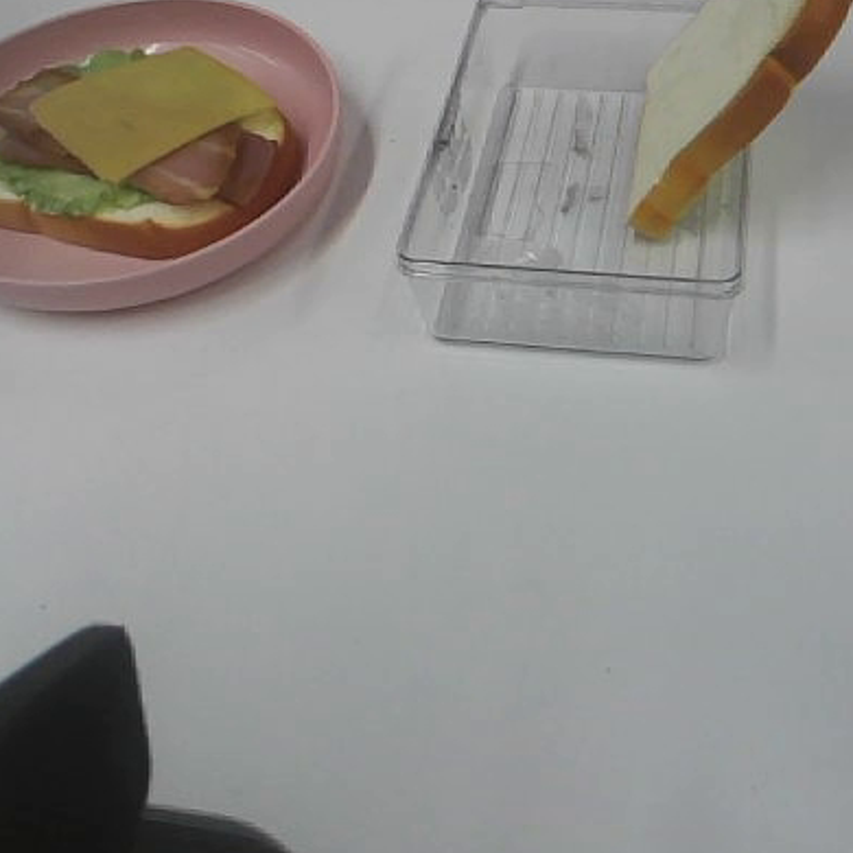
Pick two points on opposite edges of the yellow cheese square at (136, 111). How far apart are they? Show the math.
True size ≈ 8.6 cm
Opposite edges: (64, 146), (228, 67)
Size in the image = √((228 - 64)² + (146 - 67)²) = 182 px
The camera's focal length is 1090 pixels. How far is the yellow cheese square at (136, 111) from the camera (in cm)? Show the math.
Distance from the camera = focal length · true size / size in the image = 1090 · 8.6 / 182 = 51.5 cm
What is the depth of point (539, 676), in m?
0.357
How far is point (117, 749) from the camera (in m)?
0.112
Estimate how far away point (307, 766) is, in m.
0.343
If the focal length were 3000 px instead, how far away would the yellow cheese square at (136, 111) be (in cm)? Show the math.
Distance from the camera = focal length · true size / size in the image = 3000 · 8.6 / 182 = 141.8 cm
